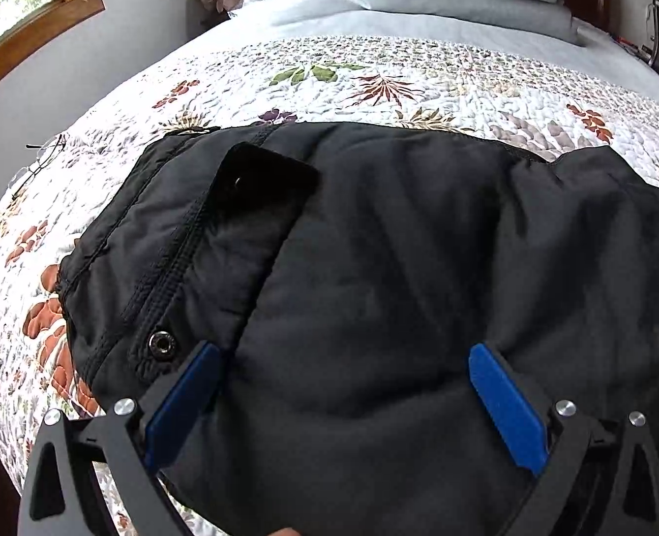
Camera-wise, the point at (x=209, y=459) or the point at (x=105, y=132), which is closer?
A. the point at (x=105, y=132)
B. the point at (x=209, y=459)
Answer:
B.
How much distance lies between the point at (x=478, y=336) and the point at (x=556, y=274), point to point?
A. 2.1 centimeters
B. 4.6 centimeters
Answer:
B.
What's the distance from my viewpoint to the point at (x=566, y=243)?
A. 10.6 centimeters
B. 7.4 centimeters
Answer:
A.
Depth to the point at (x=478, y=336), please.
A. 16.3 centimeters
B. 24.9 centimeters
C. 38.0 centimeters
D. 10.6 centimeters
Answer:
D.
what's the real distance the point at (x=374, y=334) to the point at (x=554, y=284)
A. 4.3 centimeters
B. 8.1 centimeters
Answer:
B.
